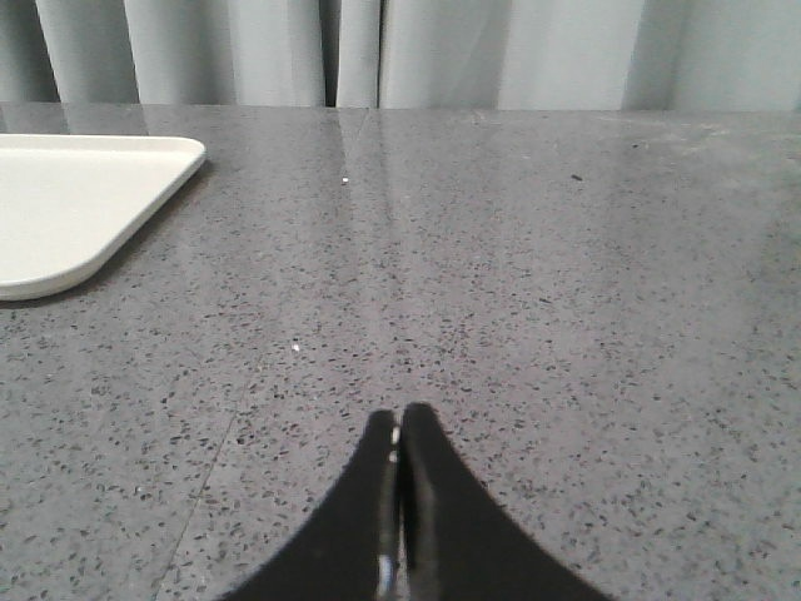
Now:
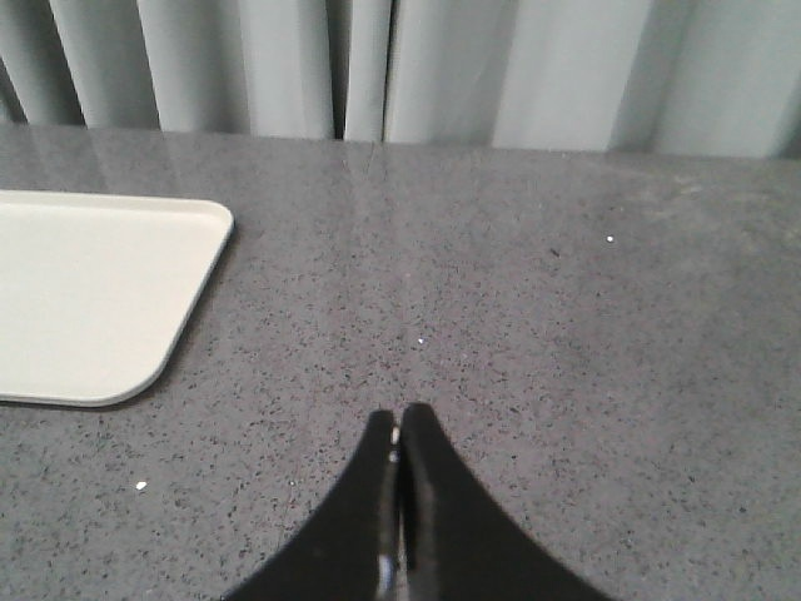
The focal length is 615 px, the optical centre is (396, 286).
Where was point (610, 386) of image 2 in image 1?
[661, 279]
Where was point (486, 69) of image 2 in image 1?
[486, 28]
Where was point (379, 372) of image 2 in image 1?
[372, 271]
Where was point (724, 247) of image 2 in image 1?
[770, 170]
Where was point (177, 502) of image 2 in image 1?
[95, 390]
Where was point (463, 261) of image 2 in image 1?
[470, 185]
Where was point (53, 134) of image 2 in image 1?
[22, 108]
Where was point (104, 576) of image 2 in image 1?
out of view
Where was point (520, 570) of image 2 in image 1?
on the gripper
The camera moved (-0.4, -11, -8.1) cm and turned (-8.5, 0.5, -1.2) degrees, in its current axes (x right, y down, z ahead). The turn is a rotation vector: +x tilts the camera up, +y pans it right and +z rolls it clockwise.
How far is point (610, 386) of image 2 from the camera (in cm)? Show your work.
Match in image 1: (661, 279)
Lens distortion: small
With the camera's turn undone = (661, 279) rotated by (8.5, -0.5, 1.2) degrees = (659, 193)
Disparity in y = 193 - 386 = -193 px
Pixels from centre = 193 - 286 = -93 px
Depth = (focal length * move down - pixels from centre * move ahead) / disparity = (615 * (-11) - (-93) * (-8.1)) / (-193) = (-6765 - 753.3) / (-193) = -7518.3 / (-193) = 39.0 cm
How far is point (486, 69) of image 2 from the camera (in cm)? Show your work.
Match in image 1: (486, 28)
Lens distortion: small
With the camera's turn undone = (486, 28) rotated by (8.5, -0.5, 1.2) degrees = (494, -85)
Disparity in y = -85 - 69 = -154 px
Pixels from centre = -85 - 286 = -371 px
Depth = (focal length * move down - pixels from centre * move ahead) / disparity = (615 * (-11) - (-371) * (-8.1)) / (-154) = (-6765 - 3005.1) / (-154) = -9770.1 / (-154) = 63.4 cm
